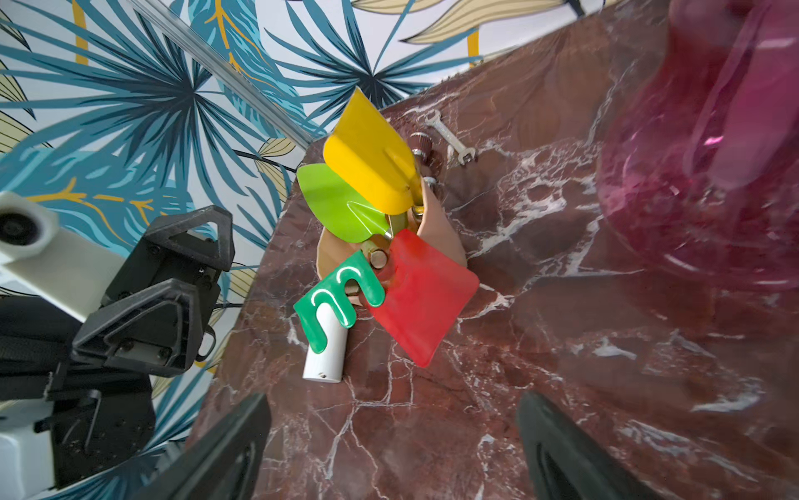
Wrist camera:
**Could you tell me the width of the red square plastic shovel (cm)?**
The red square plastic shovel has a width of 7 cm.

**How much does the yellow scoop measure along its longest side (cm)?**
End to end, the yellow scoop spans about 8 cm.

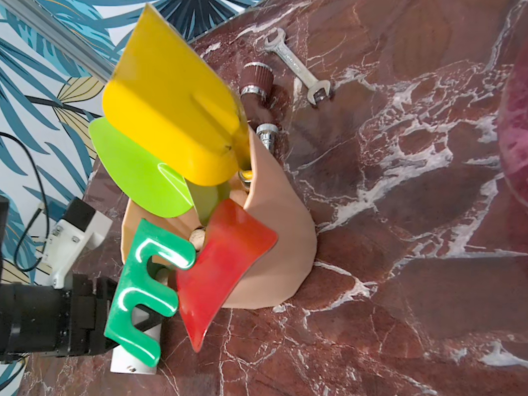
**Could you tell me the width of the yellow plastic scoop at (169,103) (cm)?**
The yellow plastic scoop at (169,103) has a width of 6 cm.

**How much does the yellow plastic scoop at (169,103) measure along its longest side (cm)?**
End to end, the yellow plastic scoop at (169,103) spans about 8 cm.

